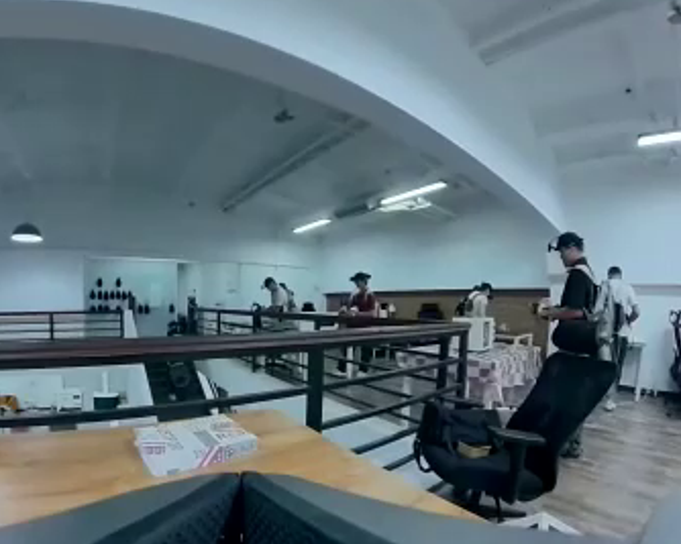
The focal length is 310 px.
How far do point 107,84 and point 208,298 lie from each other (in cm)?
435.2

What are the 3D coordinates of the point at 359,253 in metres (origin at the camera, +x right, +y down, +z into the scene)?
(0.427, -0.404, 7.042)

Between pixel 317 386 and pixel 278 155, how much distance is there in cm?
488.5

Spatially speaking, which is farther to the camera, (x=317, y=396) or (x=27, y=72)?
(x=27, y=72)

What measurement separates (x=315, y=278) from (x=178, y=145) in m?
4.068

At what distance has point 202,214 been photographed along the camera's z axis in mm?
6273

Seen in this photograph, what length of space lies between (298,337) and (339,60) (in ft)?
5.017

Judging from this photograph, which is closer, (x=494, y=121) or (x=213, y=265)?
(x=494, y=121)

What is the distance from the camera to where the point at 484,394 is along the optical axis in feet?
7.699

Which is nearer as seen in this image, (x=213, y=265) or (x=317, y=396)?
(x=317, y=396)

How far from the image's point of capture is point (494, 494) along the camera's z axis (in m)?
1.231

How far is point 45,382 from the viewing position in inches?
148.35

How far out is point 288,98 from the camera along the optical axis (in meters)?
3.972

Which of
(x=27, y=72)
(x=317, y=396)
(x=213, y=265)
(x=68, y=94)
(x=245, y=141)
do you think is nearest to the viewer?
(x=317, y=396)

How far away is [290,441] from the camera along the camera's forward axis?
0.716 metres

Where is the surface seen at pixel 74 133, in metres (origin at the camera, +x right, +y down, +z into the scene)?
(-3.763, -2.333, 3.441)

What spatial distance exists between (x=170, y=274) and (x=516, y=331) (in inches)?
265.30

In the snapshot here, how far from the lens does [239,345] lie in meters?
1.031

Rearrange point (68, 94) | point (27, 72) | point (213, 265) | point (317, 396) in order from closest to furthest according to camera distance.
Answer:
point (317, 396)
point (27, 72)
point (68, 94)
point (213, 265)

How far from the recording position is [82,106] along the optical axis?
305.0 centimetres

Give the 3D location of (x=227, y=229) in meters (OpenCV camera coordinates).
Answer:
(-2.405, -0.994, 6.474)

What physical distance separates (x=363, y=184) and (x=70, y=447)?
21.778 ft

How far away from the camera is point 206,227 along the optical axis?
6284mm
